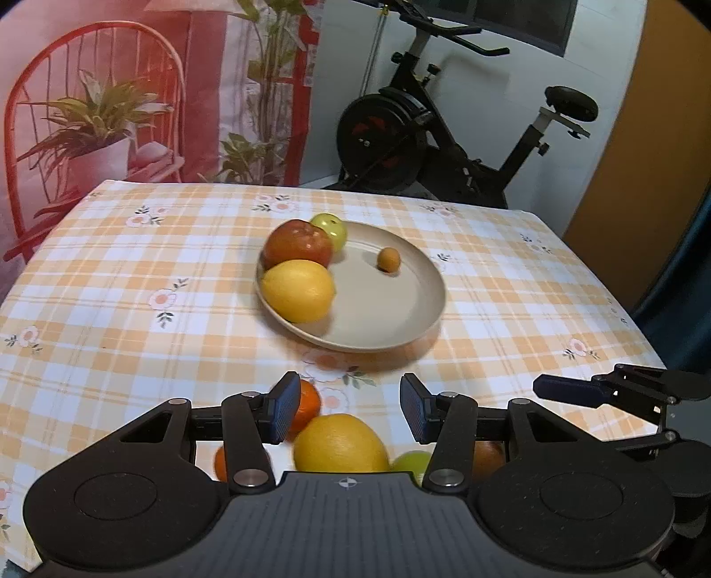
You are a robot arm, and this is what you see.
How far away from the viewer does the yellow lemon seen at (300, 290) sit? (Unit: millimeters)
270 millimeters
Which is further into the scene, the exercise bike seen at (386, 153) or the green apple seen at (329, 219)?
the exercise bike
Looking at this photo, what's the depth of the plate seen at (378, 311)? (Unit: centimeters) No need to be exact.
33 centimeters
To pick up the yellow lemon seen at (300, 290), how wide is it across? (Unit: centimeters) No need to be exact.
6 centimeters
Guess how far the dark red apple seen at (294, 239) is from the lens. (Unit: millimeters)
305 millimeters
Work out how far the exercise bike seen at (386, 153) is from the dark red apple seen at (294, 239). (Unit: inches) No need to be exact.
48 inches
